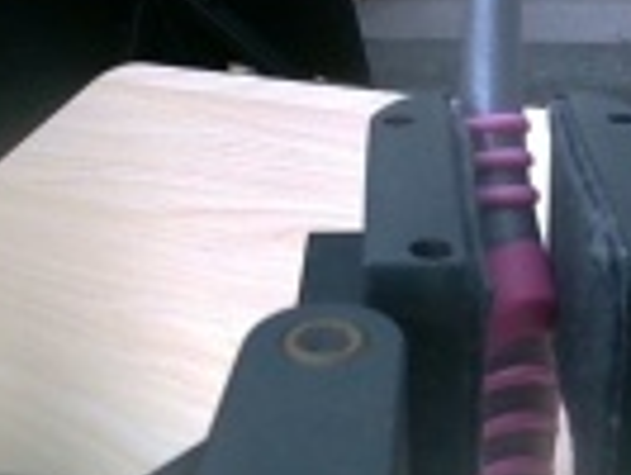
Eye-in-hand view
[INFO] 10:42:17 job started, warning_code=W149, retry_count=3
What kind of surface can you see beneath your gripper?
A light wooden tabletop
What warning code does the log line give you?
W149
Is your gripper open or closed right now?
Partly open, with something between the jaws
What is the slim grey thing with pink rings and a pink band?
A rod or handle with ridged grips
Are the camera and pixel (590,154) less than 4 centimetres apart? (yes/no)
No.
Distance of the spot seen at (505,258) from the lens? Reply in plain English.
In camera coordinates, the spot seen at (505,258) has a depth of 9.4 centimetres.
